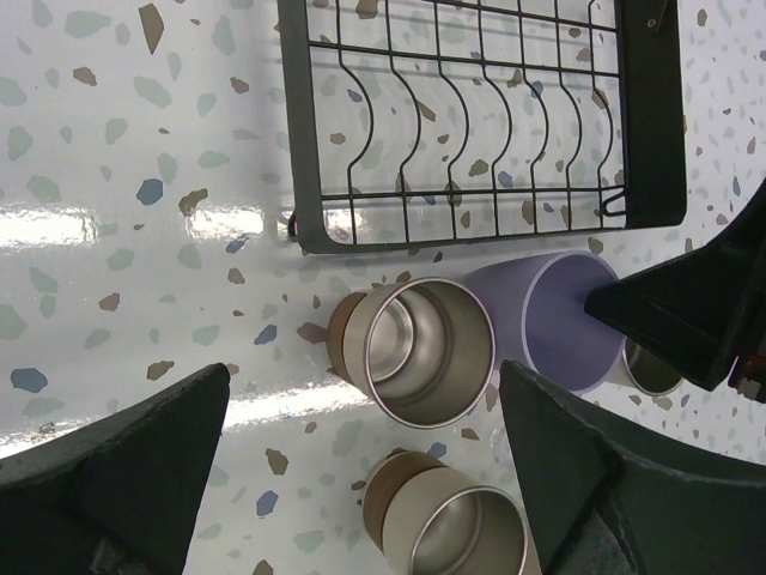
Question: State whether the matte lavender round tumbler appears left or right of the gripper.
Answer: Right

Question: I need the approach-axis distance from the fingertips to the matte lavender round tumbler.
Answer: About 8.6 cm

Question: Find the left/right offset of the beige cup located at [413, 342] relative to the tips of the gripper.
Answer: Right by 2.4 cm

